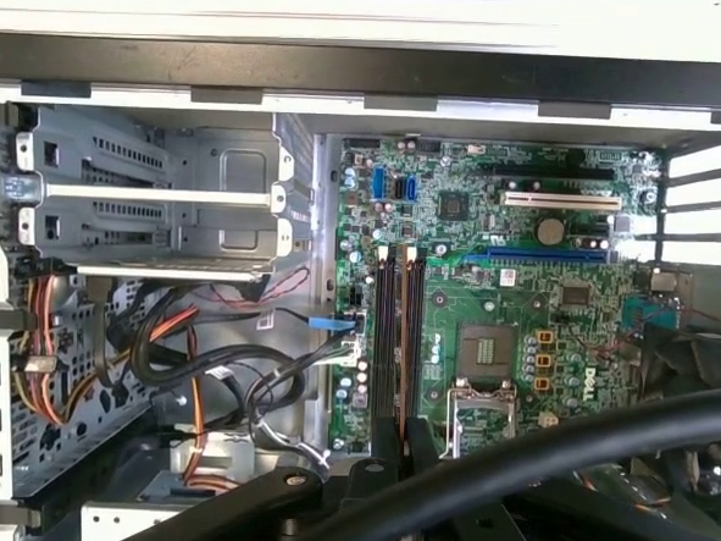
| larger camera distance the spot at pixel x=0, y=398 or the spot at pixel x=281, y=326 | spot at pixel x=281, y=326 |
| the spot at pixel x=0, y=386 camera depth (cm) | 22.4 |
| distance from camera to the spot at pixel x=383, y=48 (cm) | 20.6 |
